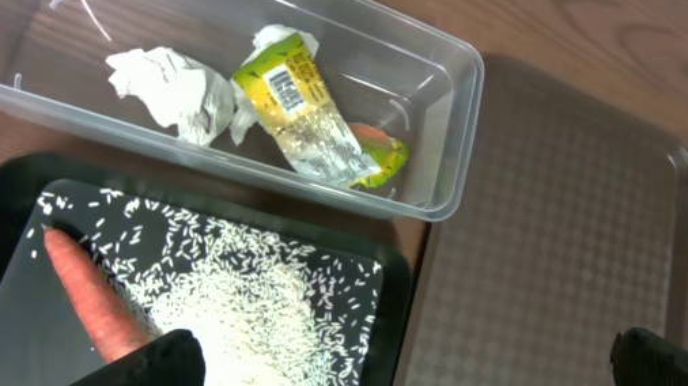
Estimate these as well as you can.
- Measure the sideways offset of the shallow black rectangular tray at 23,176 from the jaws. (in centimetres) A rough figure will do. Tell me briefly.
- Maybe 25 centimetres left.
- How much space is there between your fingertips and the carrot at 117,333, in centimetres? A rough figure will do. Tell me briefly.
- Roughly 27 centimetres.
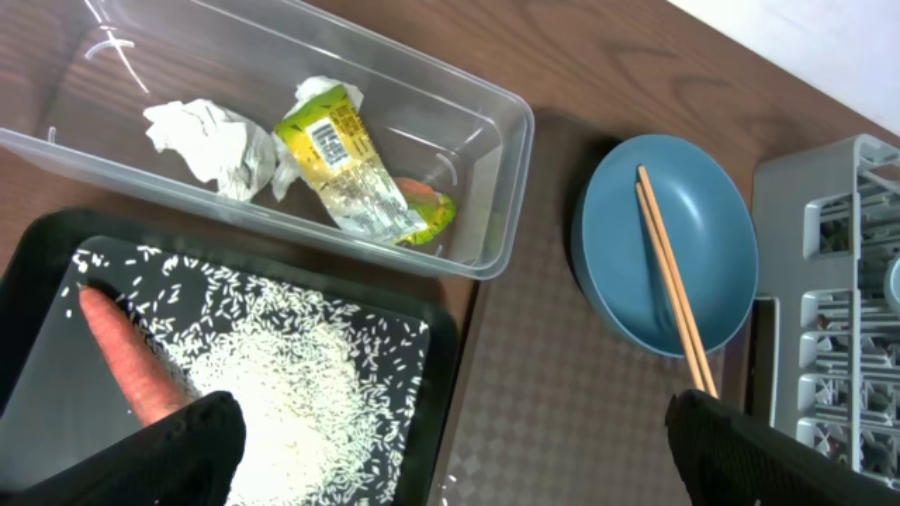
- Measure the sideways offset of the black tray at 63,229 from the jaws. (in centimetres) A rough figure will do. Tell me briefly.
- Maybe 25 centimetres left.
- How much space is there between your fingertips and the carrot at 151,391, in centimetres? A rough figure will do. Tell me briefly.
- Roughly 26 centimetres.
